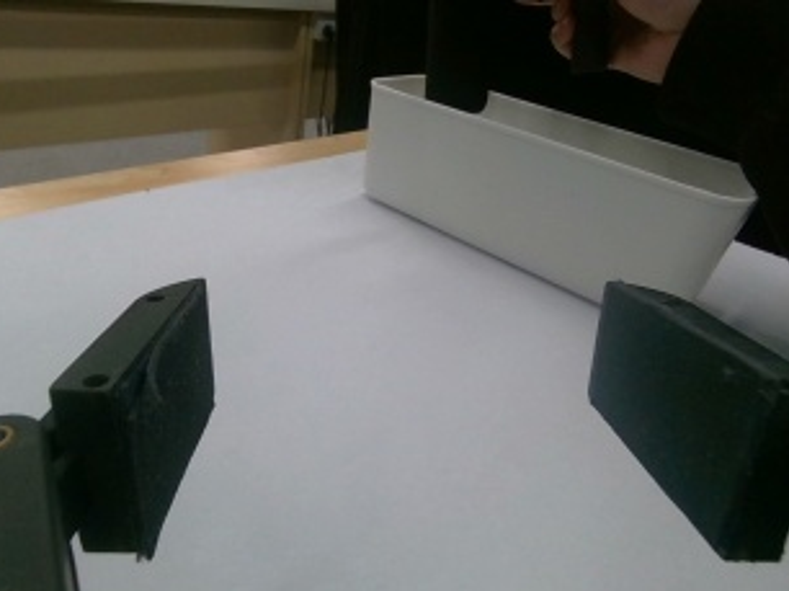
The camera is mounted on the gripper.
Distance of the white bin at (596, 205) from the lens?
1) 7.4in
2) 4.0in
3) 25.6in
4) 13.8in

4

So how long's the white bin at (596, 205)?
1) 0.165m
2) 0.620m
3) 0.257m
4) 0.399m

3

